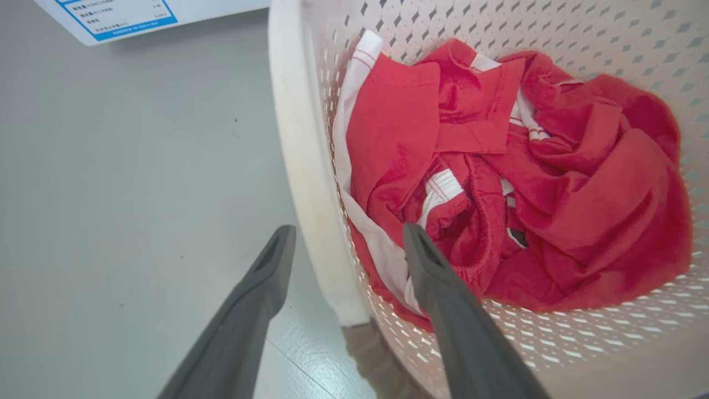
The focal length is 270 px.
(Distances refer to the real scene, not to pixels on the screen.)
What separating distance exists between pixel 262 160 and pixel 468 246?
6.47 inches

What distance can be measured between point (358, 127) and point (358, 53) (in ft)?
0.13

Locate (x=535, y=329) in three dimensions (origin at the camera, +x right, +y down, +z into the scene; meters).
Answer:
(0.099, 0.064, 0.148)

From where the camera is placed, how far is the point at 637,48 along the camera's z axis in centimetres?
17.3

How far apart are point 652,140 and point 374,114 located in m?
0.19

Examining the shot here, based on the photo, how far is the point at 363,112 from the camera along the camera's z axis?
157 millimetres

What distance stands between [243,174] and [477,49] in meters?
0.20

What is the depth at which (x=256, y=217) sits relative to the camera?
0.673ft

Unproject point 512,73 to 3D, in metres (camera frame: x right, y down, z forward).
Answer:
(0.109, -0.097, 0.187)

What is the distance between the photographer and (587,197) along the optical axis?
0.16 metres

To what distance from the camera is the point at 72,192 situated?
19.2 cm

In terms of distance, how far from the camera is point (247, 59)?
8.96 inches

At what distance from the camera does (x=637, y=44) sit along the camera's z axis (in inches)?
6.75

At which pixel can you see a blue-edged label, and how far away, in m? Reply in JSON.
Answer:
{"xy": [111, 17], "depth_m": 0.191}

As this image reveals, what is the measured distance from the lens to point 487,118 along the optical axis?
187mm
